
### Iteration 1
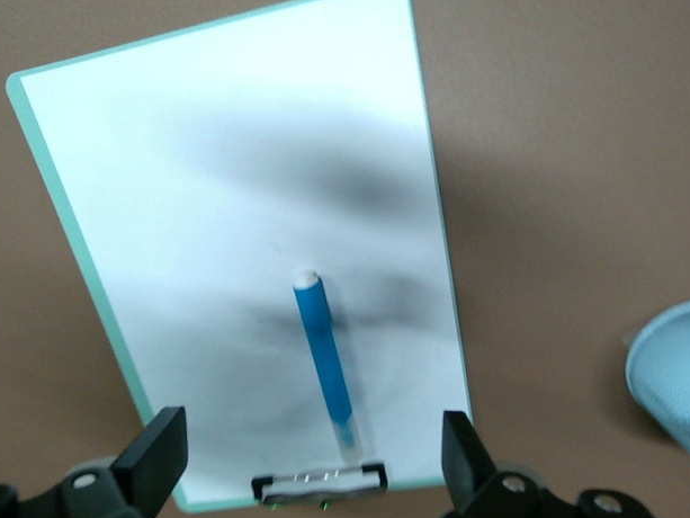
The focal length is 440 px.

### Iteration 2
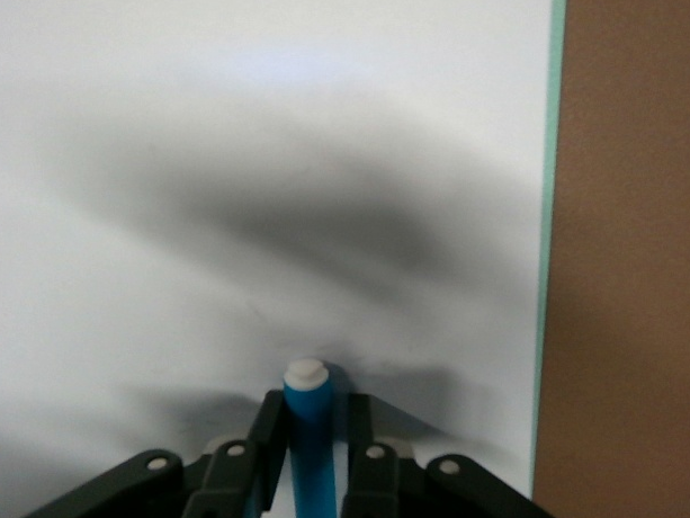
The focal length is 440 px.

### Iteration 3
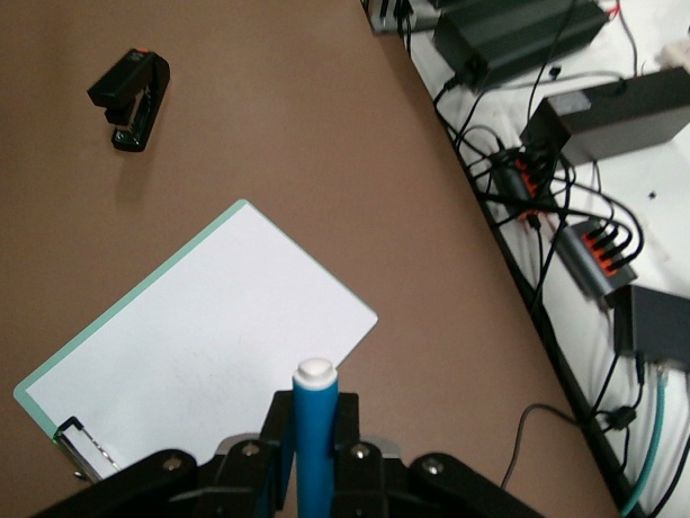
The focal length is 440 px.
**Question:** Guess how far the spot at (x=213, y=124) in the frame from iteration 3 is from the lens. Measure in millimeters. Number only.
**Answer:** 572

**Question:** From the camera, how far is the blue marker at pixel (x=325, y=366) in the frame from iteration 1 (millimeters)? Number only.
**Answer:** 264

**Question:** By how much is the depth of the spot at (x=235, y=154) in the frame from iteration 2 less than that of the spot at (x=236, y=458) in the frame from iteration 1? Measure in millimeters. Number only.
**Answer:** 164

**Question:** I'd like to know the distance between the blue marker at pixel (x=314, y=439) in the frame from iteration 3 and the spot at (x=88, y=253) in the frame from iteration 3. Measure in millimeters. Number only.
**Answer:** 446

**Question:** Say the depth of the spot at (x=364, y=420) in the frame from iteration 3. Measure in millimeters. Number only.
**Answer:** 449

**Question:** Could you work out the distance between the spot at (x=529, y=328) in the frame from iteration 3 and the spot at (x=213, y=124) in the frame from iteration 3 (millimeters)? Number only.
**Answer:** 471

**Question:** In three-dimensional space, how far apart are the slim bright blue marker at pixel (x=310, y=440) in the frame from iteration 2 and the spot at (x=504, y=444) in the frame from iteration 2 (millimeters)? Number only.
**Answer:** 73

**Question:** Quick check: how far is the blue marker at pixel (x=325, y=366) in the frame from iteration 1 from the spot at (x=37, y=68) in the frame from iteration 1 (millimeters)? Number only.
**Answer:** 231

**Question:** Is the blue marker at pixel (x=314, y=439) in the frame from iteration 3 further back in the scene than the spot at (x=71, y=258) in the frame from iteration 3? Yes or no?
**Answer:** No

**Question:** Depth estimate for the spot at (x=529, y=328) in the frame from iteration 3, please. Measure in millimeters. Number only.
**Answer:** 507

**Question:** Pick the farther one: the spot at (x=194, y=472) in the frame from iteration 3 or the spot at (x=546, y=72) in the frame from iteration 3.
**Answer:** spot at (x=546, y=72) in the frame from iteration 3

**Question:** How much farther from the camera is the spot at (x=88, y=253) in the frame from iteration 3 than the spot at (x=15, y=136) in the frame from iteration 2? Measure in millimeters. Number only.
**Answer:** 348

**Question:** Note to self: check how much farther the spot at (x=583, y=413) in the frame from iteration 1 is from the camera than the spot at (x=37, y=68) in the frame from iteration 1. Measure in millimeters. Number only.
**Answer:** 43

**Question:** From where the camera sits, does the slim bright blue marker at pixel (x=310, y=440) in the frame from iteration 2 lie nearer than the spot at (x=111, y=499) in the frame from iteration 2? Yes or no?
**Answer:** No

